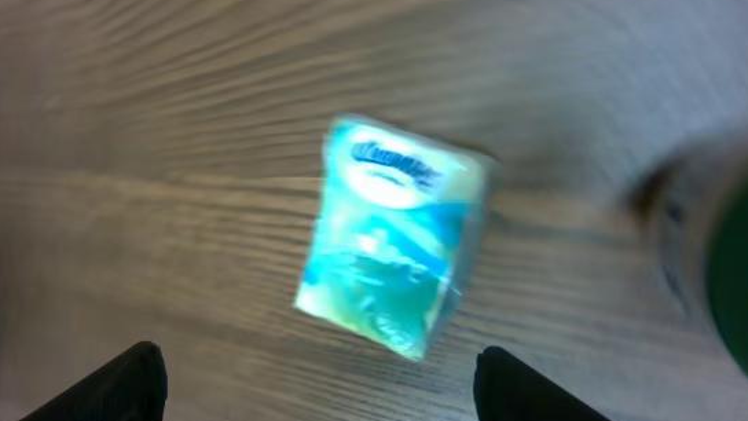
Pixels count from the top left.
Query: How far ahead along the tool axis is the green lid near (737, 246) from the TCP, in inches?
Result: 1.8
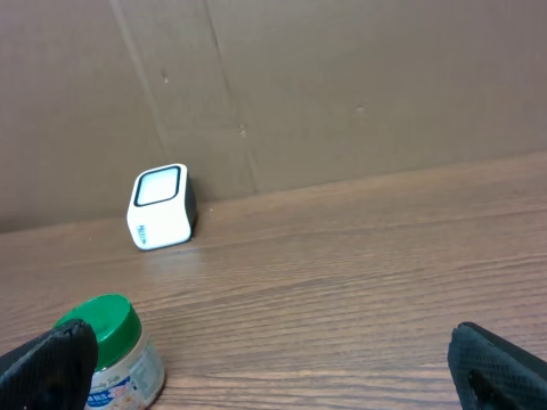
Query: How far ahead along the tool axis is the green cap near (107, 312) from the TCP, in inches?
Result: 6.2
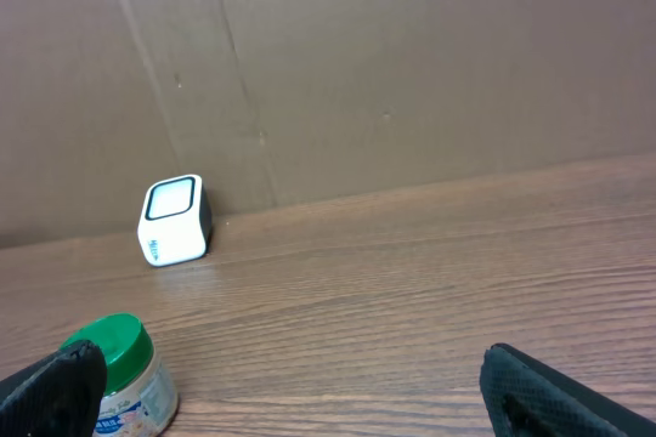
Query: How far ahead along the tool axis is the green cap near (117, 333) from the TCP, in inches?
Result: 6.2
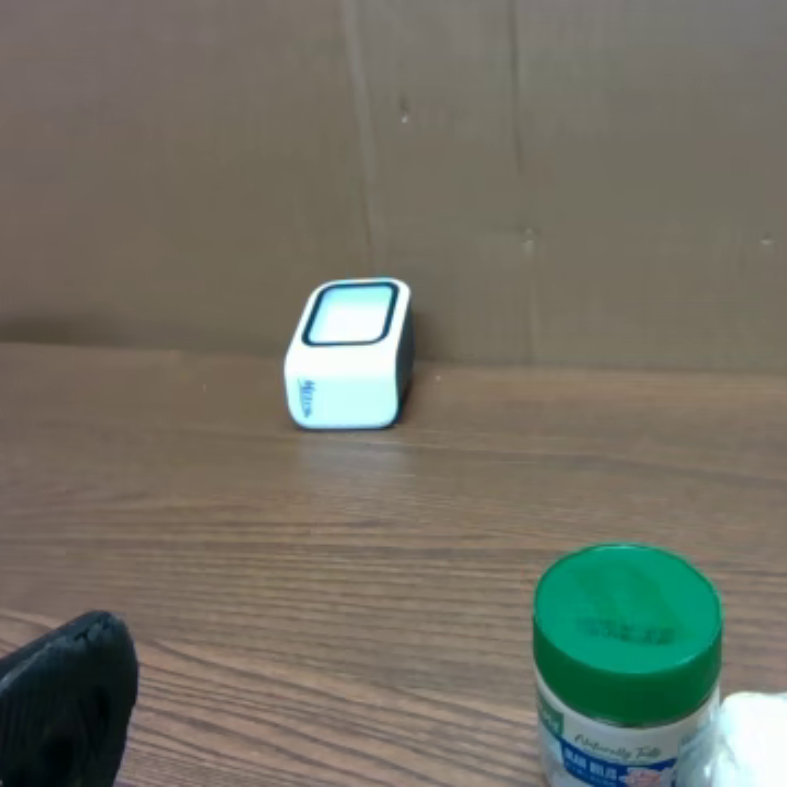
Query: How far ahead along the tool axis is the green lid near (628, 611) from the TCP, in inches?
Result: 4.6
